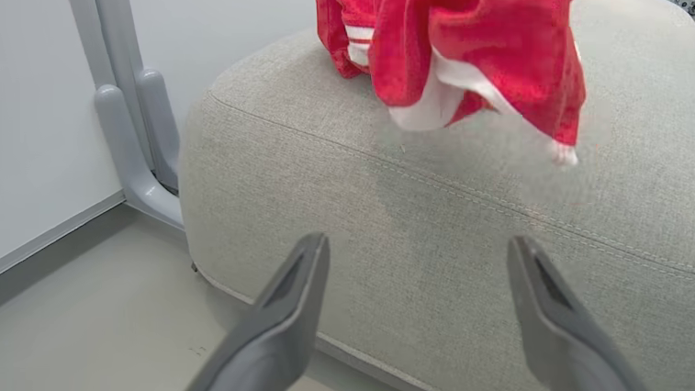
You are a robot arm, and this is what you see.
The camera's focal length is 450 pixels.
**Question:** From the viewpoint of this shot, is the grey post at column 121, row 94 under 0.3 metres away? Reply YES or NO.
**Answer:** NO

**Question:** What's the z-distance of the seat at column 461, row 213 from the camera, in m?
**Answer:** 0.335 metres

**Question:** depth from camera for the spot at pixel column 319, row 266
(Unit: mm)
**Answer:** 96 millimetres

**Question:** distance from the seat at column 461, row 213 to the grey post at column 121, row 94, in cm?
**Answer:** 52.0 centimetres

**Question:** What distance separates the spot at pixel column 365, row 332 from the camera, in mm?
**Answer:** 425 millimetres

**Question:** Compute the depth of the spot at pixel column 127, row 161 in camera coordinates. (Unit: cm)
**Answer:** 68.8 centimetres

